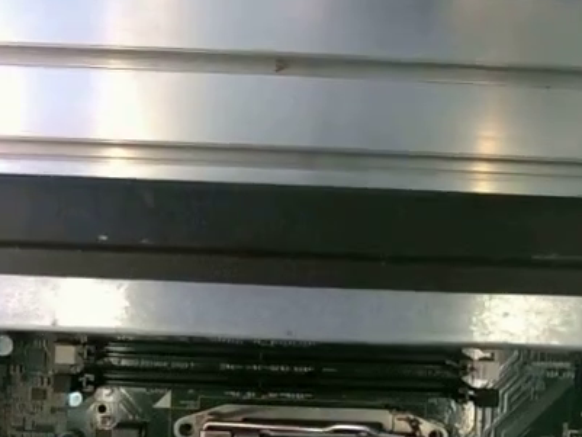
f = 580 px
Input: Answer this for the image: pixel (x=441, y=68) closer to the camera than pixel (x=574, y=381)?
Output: No
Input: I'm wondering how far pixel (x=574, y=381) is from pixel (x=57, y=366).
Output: 192 mm
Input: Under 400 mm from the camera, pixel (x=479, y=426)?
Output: Yes
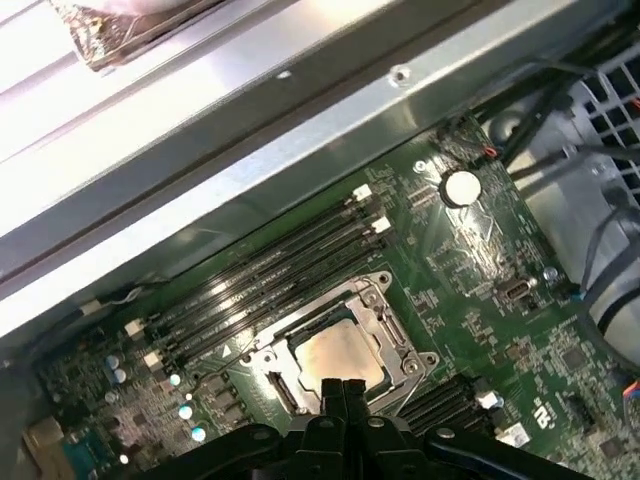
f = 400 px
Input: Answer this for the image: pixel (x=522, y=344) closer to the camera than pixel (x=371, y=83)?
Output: No
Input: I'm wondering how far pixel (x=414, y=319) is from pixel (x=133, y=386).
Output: 172 mm
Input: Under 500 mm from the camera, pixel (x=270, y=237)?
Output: Yes
